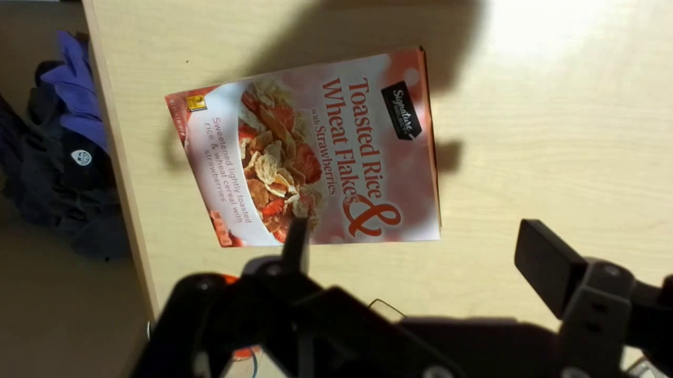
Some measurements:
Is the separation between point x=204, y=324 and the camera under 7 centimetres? No.
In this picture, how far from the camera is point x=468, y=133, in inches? Approximately 15.8 inches.
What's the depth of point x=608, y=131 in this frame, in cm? Approximately 36.9 centimetres.
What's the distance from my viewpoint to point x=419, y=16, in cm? Approximately 36.6 centimetres.
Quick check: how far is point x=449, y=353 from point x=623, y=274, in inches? Approximately 2.7 inches.
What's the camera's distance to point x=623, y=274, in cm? Approximately 11.4 centimetres.
